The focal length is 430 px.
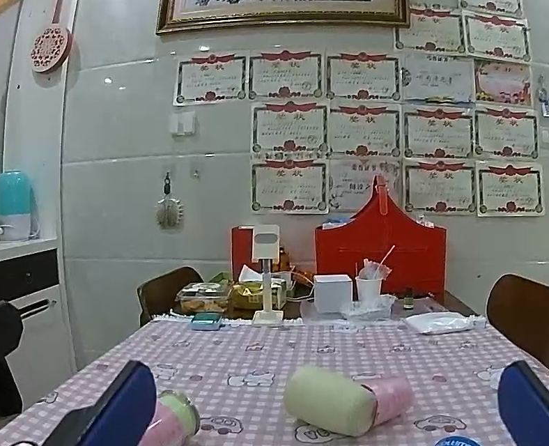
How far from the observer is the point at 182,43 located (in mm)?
1573

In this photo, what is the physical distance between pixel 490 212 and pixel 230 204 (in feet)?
3.145

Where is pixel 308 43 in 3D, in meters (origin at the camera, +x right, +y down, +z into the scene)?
(0.113, -0.669, 1.506)

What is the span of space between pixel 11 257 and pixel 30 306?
0.694ft

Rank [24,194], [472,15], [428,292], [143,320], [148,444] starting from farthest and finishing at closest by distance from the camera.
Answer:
1. [24,194]
2. [472,15]
3. [428,292]
4. [143,320]
5. [148,444]

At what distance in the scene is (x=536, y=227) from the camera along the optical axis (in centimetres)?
141.5

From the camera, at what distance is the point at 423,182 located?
147.1cm

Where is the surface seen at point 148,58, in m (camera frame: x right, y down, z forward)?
(-0.520, -0.660, 1.595)

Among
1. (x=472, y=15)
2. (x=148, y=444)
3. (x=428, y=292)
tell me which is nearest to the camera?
(x=148, y=444)

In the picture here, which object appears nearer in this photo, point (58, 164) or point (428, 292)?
point (428, 292)

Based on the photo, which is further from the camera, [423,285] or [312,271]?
[312,271]

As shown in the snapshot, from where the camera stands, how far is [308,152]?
5.003 ft

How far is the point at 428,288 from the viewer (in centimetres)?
127.7

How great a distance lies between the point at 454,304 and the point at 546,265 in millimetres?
610

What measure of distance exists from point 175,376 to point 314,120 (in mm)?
1078

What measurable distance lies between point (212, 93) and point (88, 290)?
0.942 meters

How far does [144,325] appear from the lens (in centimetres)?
108.2

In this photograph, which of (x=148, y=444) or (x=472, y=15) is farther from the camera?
(x=472, y=15)

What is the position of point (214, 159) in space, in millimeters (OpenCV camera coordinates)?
(-225, -235, 1574)

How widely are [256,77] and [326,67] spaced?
25.9 centimetres

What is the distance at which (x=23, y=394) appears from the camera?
133.4 centimetres

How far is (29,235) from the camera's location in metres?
1.621

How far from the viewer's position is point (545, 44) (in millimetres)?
1371
